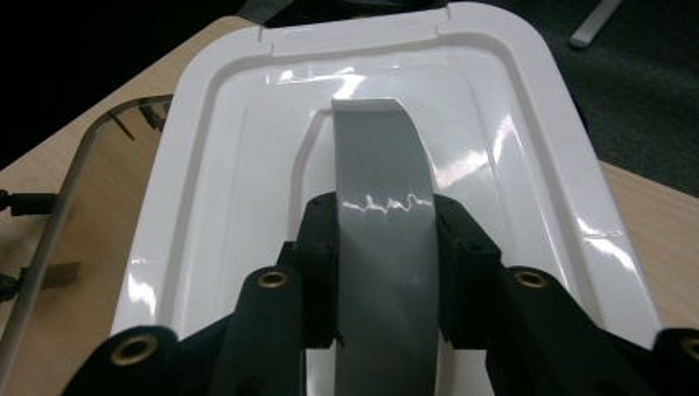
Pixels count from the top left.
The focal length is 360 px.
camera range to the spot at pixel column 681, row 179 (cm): 107.9
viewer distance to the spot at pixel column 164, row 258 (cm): 12.6
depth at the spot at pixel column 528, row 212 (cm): 11.5
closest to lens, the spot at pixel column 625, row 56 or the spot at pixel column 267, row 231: spot at pixel column 267, row 231
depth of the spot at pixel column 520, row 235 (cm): 11.1
